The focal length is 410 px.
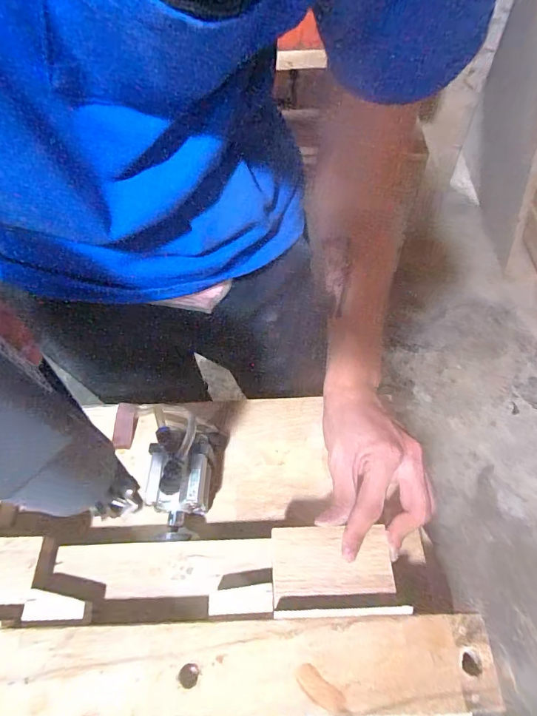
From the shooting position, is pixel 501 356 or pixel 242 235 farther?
pixel 501 356

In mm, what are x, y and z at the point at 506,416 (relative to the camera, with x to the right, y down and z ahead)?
(855, 212, 1492)

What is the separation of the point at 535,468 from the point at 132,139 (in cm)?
153.2

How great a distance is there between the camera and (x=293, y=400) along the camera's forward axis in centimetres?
47.6

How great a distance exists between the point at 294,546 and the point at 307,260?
1.000 ft

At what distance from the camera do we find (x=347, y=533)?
33.4cm

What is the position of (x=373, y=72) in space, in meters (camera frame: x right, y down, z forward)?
(0.072, -0.195, 0.282)

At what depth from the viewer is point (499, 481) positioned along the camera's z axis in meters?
1.405

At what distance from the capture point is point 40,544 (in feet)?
1.163

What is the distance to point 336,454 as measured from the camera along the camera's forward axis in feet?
1.212

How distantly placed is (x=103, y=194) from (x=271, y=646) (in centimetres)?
33.9

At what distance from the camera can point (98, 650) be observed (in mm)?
300

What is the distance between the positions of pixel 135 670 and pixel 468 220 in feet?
6.085

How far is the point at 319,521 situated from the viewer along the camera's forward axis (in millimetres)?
349

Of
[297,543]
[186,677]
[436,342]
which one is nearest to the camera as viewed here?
[186,677]

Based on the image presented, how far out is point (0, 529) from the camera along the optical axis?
1.347 feet

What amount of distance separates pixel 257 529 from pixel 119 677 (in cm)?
16.2

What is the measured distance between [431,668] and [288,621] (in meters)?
0.102

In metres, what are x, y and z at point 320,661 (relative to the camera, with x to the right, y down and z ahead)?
(0.036, 0.212, 0.289)

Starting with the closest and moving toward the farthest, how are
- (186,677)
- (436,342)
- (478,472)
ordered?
(186,677) → (478,472) → (436,342)

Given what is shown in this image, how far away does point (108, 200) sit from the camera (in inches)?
11.35

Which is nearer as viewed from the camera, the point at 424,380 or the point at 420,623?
the point at 420,623
